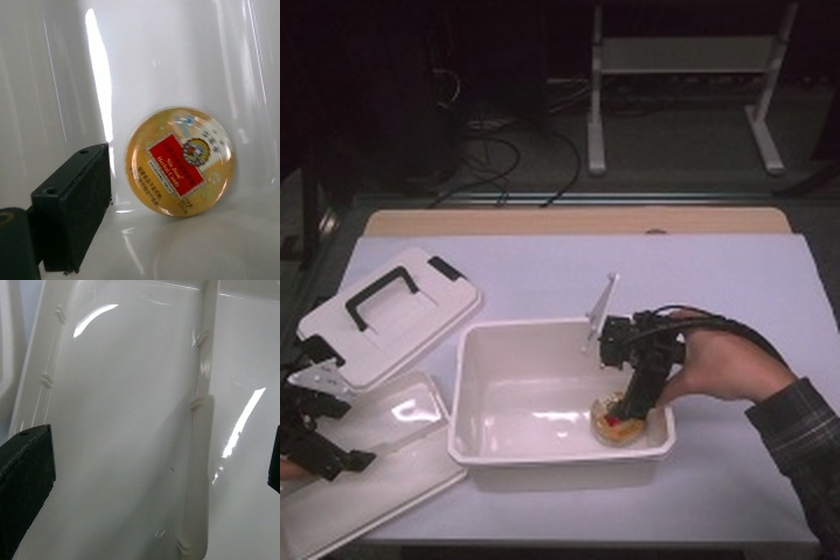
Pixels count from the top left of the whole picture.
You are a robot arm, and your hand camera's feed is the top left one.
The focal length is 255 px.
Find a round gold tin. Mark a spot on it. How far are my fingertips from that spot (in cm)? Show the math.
Where the fingertips would meet: at (197, 154), depth ≈ 11.2 cm
Round gold tin: at (181, 161), depth ≈ 19.1 cm
Forward = object depth - fingertip depth = 19.1 - 11.2 = 7.9 cm
Right of the fingertips ≈ -0.5 cm
Down from the fingertips ≈ 1.0 cm
Total distance = √(forward² + right² + down²) = √(7.9² + (-0.5)² + 1.0²) = 8.0 cm
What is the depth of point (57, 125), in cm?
19.4
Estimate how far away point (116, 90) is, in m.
0.194
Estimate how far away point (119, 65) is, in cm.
19.3
